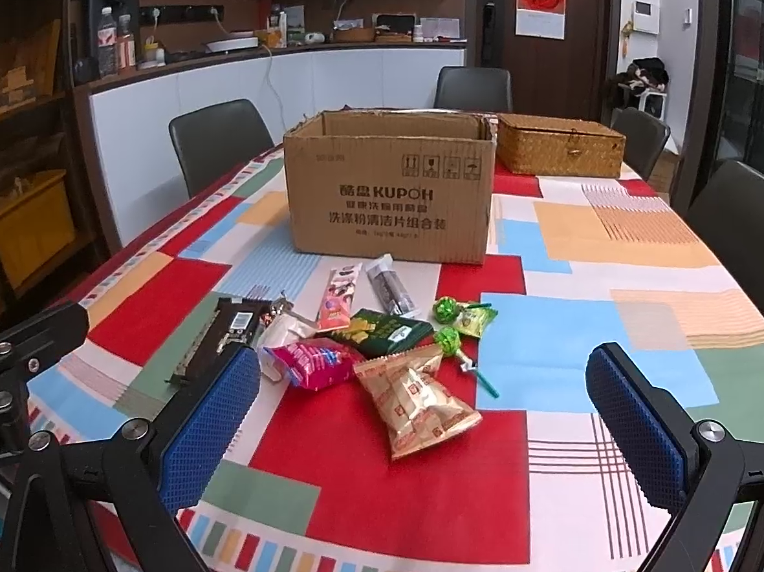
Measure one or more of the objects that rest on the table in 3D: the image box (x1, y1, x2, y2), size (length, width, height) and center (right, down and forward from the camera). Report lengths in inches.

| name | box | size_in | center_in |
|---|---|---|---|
| gold snack bag | [355, 345, 482, 460] | [2.9, 2.4, 1.6] | [0.9, 3.2, 11.1] |
| pink snack package | [267, 340, 365, 391] | [2.3, 1.9, 1.4] | [-2.1, 2.5, 12.5] |

